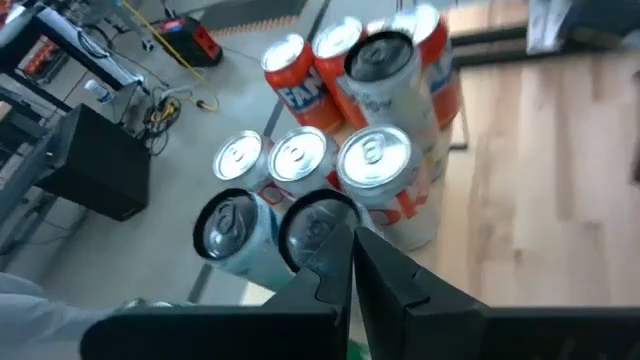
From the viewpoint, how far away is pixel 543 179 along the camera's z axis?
1.416ft

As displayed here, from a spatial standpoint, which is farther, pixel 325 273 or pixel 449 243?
pixel 449 243

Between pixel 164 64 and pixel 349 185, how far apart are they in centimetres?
346.4

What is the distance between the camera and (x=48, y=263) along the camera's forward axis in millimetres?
2314

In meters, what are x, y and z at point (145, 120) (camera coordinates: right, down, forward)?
(-1.507, -0.530, 2.731)

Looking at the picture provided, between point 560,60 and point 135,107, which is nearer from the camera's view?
point 560,60

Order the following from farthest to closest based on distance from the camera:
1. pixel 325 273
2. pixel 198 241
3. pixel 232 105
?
pixel 232 105, pixel 198 241, pixel 325 273

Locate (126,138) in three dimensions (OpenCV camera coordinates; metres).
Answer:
(-1.407, -0.318, 2.301)

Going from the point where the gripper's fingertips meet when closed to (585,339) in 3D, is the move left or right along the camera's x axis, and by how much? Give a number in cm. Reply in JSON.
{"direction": "right", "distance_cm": 1.9}

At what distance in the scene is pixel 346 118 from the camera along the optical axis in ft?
1.344

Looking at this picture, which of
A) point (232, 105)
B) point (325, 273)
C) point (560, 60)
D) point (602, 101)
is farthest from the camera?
point (232, 105)

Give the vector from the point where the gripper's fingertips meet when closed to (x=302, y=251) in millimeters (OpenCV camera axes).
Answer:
(-21, 19, 71)

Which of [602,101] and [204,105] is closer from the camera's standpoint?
[602,101]

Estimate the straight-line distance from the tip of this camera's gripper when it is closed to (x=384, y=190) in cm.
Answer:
12.0

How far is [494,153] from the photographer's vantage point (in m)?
0.479

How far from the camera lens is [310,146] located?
0.879ft

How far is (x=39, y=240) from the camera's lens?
244.7 cm

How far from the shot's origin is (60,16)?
2.504 m

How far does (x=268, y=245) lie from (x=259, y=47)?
102.95 inches

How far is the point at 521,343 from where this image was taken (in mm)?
35

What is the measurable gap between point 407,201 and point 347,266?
0.563ft

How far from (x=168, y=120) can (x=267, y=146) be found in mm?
2626

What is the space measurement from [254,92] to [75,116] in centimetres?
112.9

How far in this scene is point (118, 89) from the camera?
3018 mm

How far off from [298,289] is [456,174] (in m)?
0.474

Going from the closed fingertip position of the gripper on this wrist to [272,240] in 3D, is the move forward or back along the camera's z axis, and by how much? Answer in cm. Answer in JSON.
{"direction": "forward", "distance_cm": 10.5}

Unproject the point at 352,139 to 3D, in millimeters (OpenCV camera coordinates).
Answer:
(23, -34, 252)
